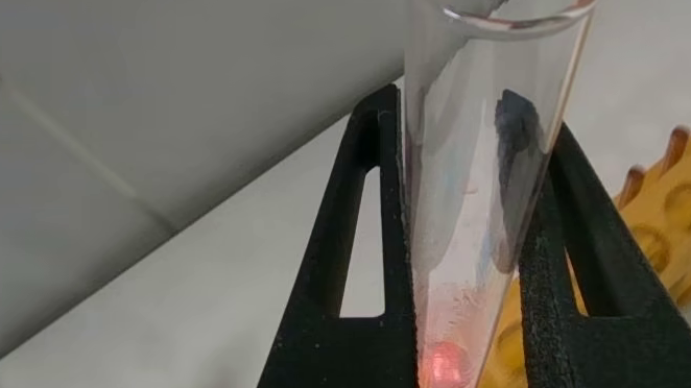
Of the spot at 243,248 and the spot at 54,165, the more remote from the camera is the spot at 243,248.
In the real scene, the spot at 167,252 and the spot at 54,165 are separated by 4 in, point to point.
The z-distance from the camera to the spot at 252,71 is 15 in.
